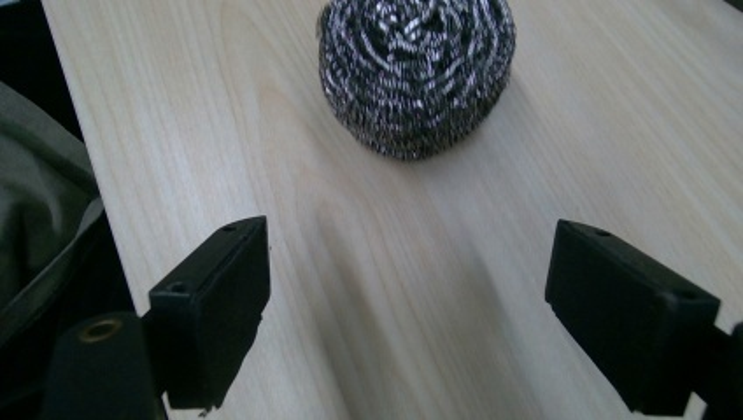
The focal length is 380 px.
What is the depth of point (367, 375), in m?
0.121
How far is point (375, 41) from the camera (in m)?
0.105
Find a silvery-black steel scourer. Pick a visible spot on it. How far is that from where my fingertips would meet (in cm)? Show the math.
Where the fingertips would meet: at (401, 231), depth ~ 11.2 cm
Silvery-black steel scourer: at (416, 55), depth ~ 10.4 cm
Forward = object depth - fingertip depth = 10.4 - 11.2 = -0.8 cm
Right of the fingertips ~ 0.4 cm
Down from the fingertips ~ -4.9 cm
Distance = sqrt(forward**2 + right**2 + down**2) = sqrt((-0.8)**2 + 0.4**2 + (-4.9)**2) = 5.0 cm
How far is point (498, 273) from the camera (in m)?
0.126
